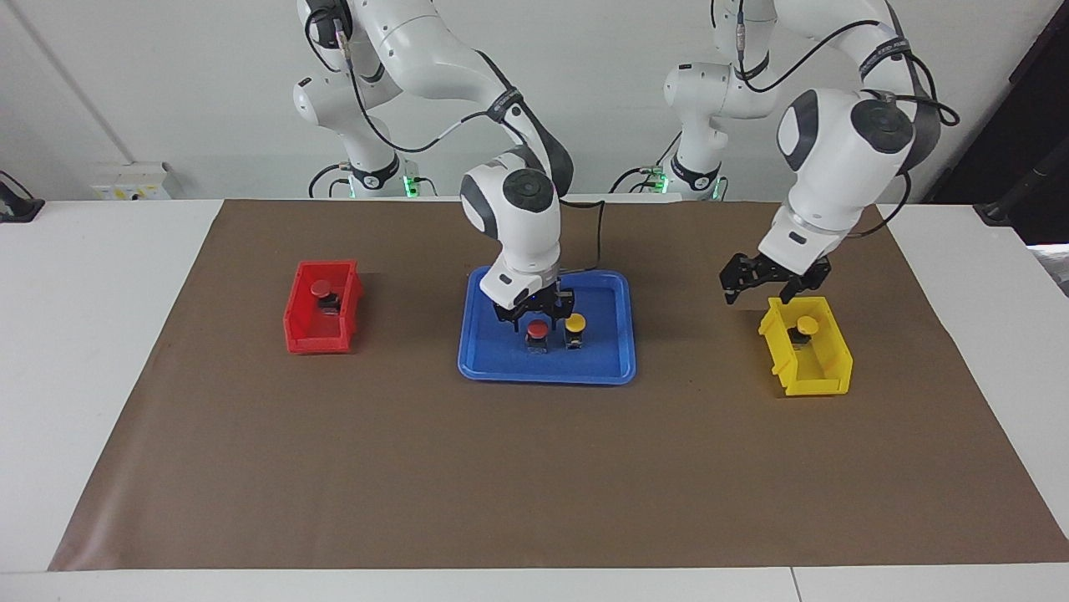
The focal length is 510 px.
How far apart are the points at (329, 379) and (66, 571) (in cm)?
45.4
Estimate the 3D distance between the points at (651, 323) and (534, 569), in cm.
51.0
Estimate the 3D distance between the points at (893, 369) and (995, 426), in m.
0.183
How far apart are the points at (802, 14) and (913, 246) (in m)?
0.744
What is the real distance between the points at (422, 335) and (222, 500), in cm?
42.4
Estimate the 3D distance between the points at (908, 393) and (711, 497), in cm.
45.6
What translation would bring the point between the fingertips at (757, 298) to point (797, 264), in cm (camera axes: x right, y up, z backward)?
-3.4, 4.1, 19.7
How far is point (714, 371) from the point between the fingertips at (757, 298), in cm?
20.5
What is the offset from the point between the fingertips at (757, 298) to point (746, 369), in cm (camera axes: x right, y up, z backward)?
4.4, -13.6, -14.9
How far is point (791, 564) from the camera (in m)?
0.789
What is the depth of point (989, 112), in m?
1.828
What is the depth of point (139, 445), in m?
0.880
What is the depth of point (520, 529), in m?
0.815
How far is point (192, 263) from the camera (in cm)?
111.1
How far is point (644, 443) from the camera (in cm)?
90.2
